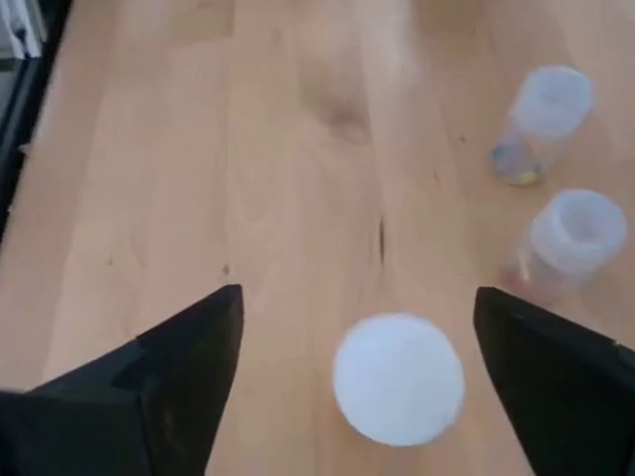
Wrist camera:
- the cap real width (centimeters): 4
